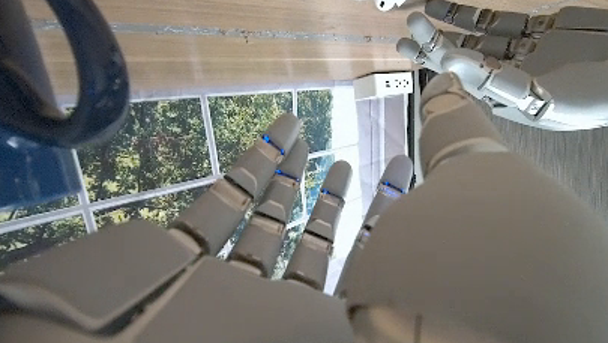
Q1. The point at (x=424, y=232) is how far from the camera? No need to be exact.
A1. Approximately 6 cm.

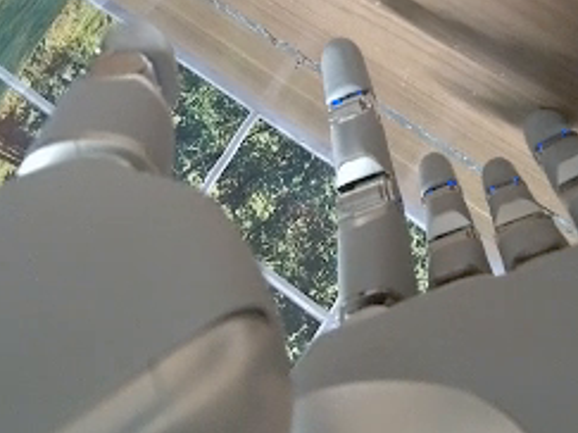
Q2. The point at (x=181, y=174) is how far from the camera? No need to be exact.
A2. Approximately 65 cm.

